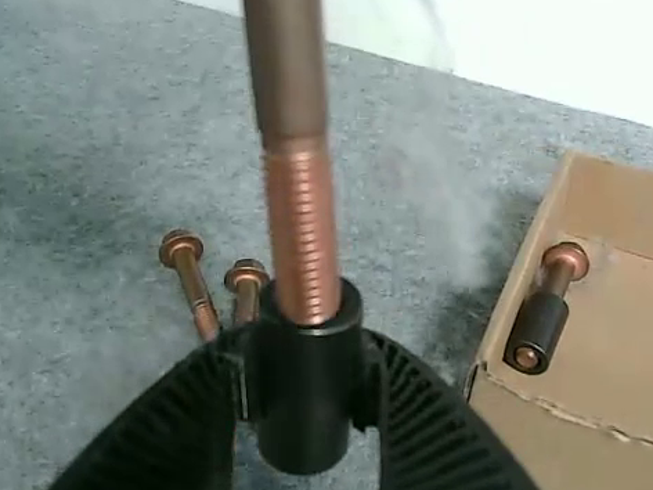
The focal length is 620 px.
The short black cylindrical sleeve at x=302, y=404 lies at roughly 11 cm from the camera.
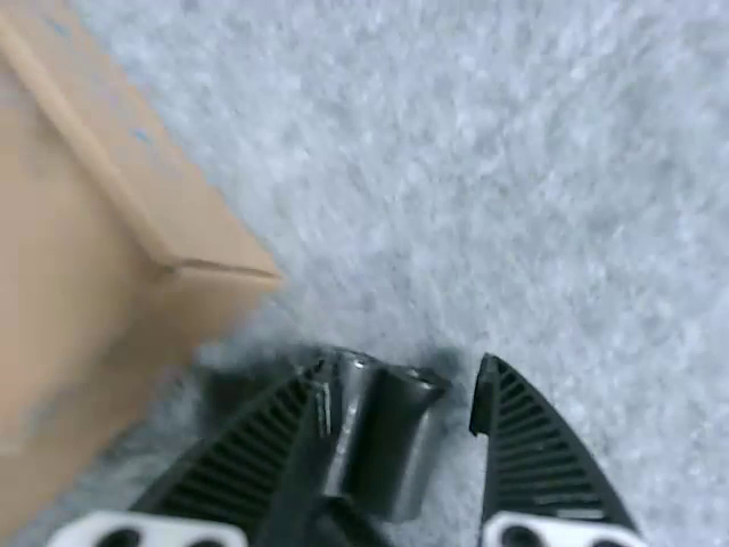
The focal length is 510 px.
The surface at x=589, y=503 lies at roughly 8 cm from the camera.
